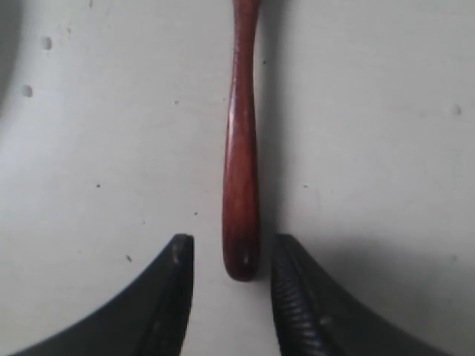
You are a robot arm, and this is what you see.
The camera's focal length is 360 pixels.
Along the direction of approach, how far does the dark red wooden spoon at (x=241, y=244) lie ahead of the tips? 1.5 cm.
